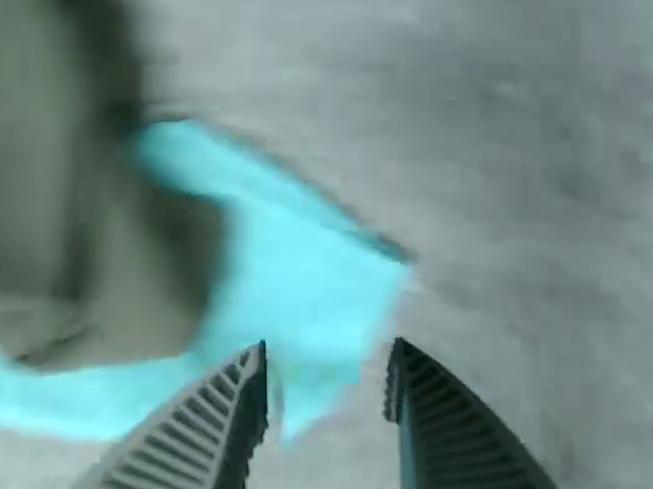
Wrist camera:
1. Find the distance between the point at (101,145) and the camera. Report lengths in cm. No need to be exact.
19
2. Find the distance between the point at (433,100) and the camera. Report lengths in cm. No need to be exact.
22
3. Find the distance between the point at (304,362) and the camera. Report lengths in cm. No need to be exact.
23
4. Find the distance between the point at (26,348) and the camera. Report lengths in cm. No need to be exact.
19
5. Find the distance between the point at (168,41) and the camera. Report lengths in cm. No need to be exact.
21
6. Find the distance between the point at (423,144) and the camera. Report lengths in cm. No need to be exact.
22
